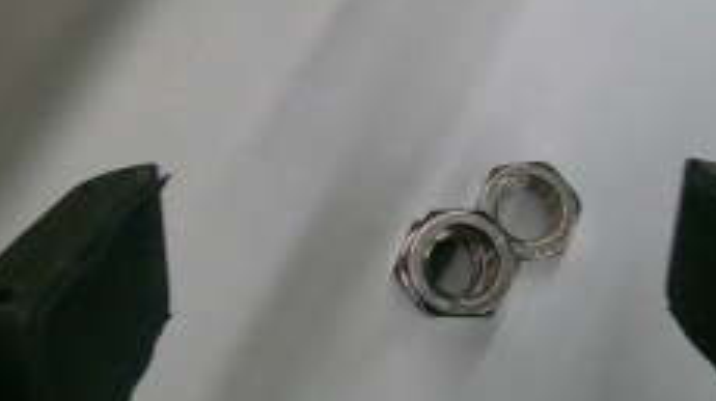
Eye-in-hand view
For a two-finger grasp, how wide is the round metal nut at column 462, row 228, in inches?
The round metal nut at column 462, row 228 has a width of 1.0 in.
Give me the depth of the round metal nut at column 462, row 228. Answer in inches.
The round metal nut at column 462, row 228 appears at a camera distance of 5.5 in.
